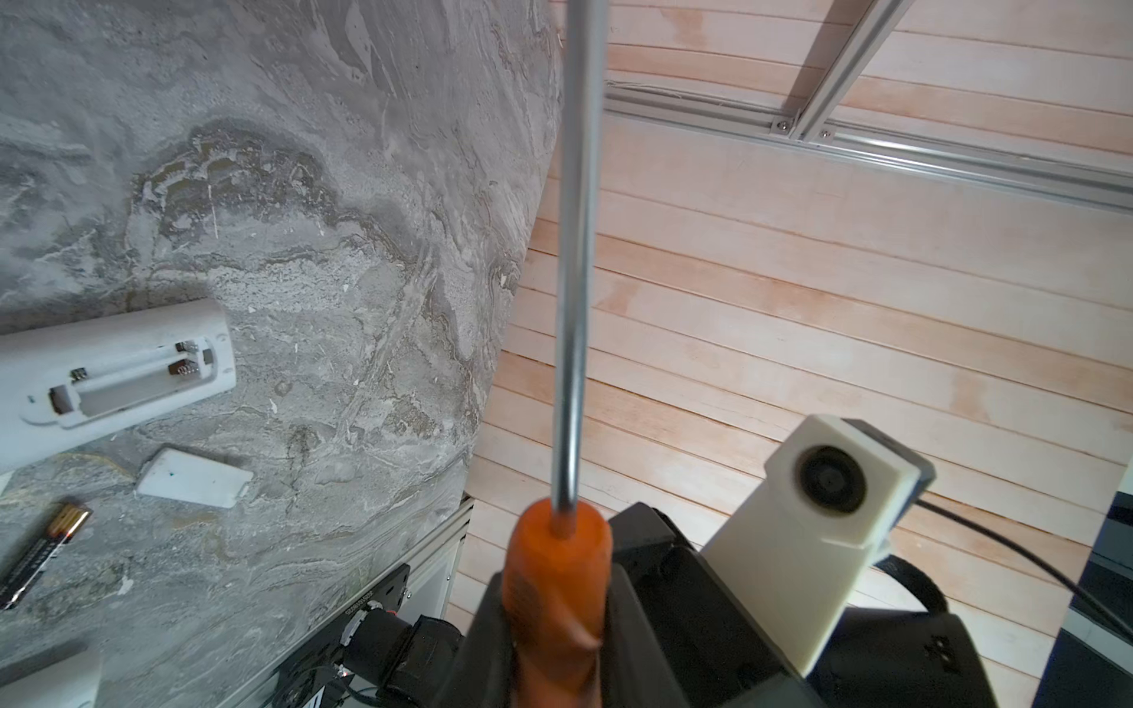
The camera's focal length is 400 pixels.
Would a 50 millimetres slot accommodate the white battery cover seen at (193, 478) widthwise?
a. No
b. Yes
b
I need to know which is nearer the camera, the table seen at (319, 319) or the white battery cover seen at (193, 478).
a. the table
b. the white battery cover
b
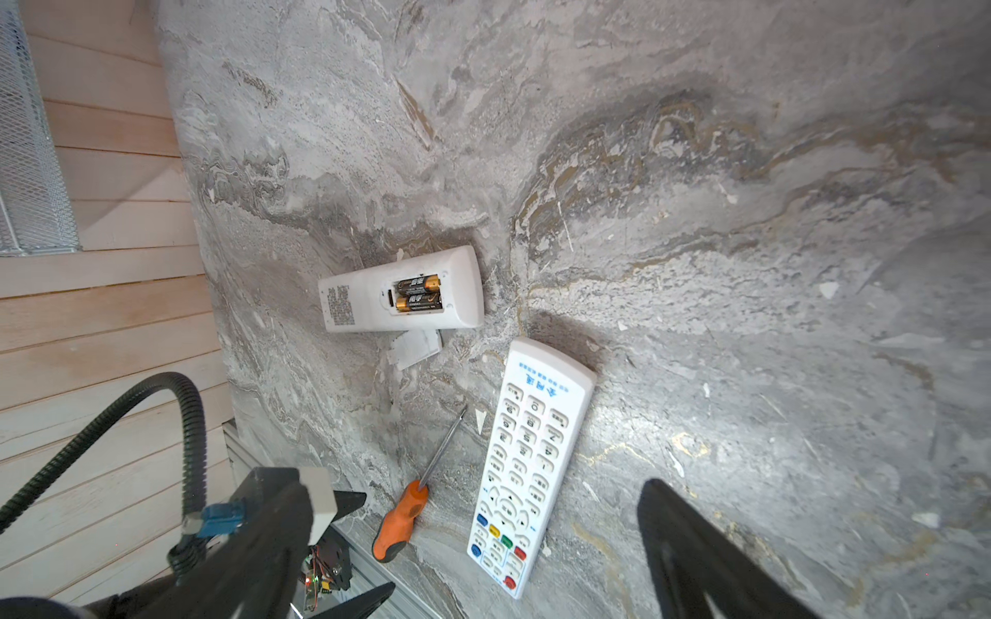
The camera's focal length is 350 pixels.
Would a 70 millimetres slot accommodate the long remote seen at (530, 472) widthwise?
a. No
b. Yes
b
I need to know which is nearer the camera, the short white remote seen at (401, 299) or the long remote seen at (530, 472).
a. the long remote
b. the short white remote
a
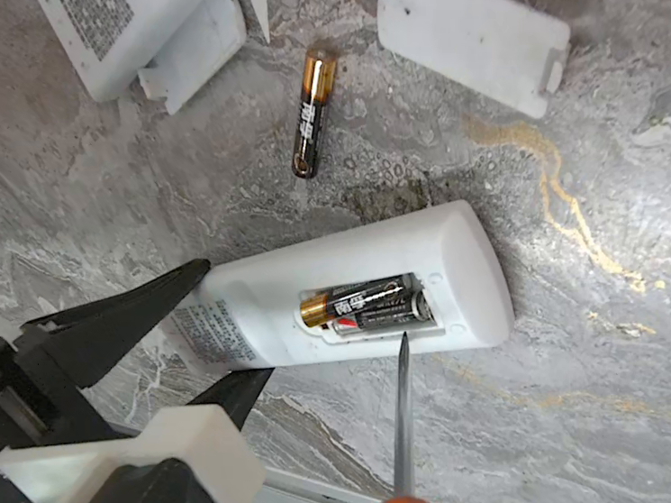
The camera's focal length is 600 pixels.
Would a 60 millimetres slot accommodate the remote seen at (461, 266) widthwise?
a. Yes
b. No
a
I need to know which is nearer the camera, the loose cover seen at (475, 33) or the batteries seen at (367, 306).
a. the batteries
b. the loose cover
b
